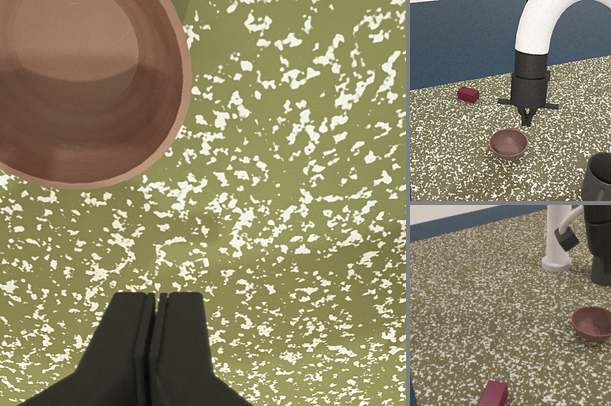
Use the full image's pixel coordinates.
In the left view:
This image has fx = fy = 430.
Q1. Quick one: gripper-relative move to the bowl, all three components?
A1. Left: 5.0 cm, up: 3.9 cm, forward: 11.2 cm.

